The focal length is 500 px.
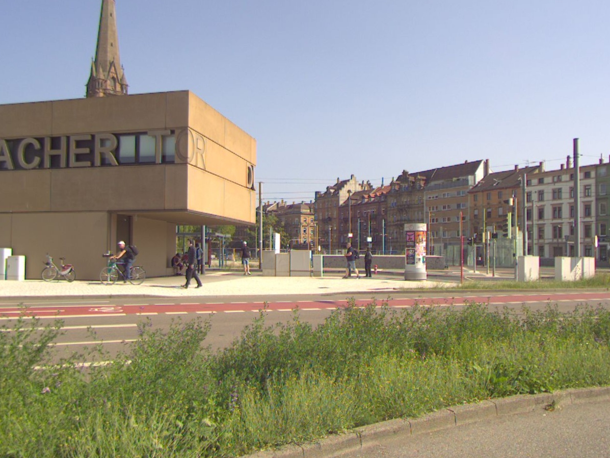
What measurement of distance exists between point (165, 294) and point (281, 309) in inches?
199

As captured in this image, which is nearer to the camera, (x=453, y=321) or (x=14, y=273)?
(x=453, y=321)

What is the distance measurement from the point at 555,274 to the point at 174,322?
19.0 m

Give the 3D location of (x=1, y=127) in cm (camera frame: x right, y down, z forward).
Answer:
(-1344, -431, 2191)

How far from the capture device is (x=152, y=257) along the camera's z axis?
80.4ft

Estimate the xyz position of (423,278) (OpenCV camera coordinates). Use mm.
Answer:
(5667, 2299, 24294)

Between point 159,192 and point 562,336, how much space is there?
55.7 feet

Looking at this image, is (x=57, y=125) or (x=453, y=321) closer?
(x=453, y=321)

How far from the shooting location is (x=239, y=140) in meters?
26.6

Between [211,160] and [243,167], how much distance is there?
480 centimetres

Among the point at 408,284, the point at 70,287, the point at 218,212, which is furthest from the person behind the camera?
the point at 218,212

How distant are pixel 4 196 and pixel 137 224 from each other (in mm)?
5748

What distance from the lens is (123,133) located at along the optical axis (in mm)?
21064

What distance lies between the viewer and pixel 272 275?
84.6 feet

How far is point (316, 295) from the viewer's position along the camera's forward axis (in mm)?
15448

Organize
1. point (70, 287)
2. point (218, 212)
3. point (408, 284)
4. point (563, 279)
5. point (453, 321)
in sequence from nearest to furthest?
point (453, 321) < point (70, 287) < point (408, 284) < point (563, 279) < point (218, 212)

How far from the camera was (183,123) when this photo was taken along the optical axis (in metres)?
20.3

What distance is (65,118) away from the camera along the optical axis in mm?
21268

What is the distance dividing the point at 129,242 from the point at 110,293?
23.6ft

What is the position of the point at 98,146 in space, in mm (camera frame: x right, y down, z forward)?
(-8691, -3327, 20867)

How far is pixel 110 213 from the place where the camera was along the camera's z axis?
69.0 feet

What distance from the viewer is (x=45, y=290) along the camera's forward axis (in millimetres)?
15045
